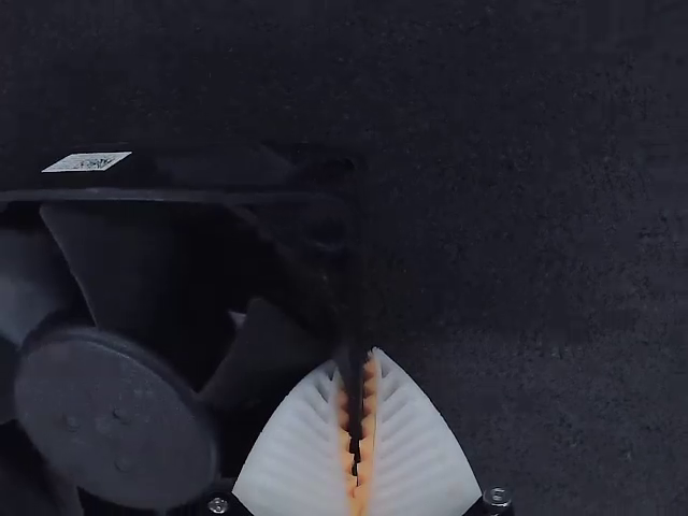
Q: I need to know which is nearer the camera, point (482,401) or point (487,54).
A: point (487,54)
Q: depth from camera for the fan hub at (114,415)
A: 4.2 inches
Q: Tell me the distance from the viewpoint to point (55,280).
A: 4.0 inches
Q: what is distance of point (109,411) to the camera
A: 4.1 inches
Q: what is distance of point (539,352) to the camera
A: 4.6 inches
